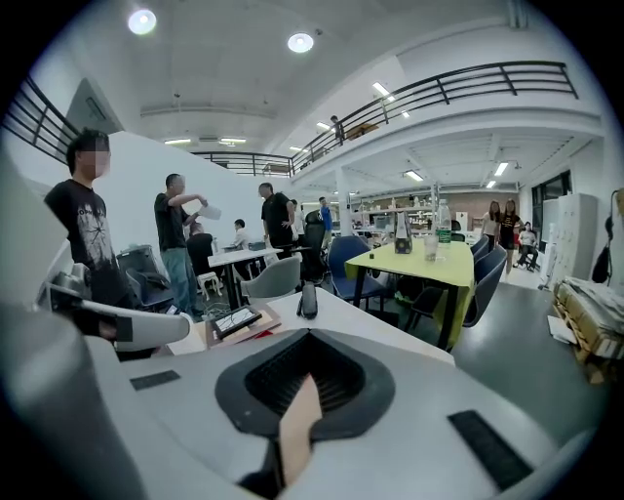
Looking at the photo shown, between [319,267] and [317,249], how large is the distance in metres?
0.21

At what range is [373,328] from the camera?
15.29 inches

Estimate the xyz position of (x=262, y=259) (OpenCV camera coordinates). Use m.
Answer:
(-0.506, 0.054, 1.468)

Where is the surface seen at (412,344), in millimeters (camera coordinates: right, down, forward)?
(256, 229, 296)

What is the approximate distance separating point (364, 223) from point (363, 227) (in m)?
0.13

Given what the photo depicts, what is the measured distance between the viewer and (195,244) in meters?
1.76

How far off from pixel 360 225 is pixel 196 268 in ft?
12.07

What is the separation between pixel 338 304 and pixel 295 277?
519mm

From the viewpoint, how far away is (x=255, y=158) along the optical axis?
409.0 centimetres

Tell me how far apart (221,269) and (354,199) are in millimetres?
3381

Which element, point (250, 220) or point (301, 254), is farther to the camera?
point (250, 220)

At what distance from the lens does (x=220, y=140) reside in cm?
346.8

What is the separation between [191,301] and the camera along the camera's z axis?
4.566 feet

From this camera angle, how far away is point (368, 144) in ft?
8.56

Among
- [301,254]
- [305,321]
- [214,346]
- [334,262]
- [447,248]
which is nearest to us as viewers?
[214,346]

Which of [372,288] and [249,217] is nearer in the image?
[372,288]

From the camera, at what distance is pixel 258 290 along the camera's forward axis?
0.90 meters

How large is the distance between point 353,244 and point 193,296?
1882 mm

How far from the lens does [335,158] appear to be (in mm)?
3365

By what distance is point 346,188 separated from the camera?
11.301 ft

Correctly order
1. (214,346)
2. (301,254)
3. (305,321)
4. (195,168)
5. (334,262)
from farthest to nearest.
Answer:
(195,168)
(301,254)
(334,262)
(305,321)
(214,346)

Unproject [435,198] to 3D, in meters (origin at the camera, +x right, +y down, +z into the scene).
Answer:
(2.231, -1.001, 2.112)

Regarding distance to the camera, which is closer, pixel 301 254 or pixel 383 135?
pixel 301 254
